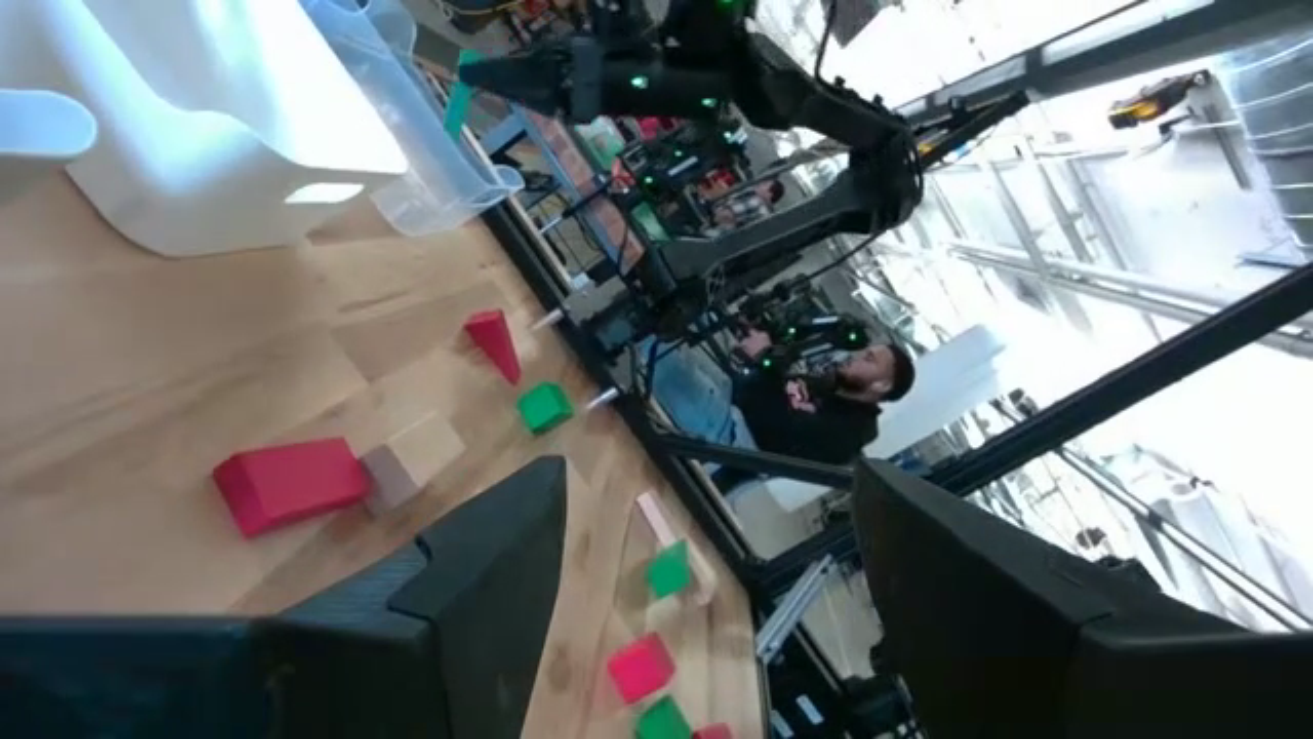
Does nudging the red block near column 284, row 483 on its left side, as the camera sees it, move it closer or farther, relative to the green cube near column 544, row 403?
Closer
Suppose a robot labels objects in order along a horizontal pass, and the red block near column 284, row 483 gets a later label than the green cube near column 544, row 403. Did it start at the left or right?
Right
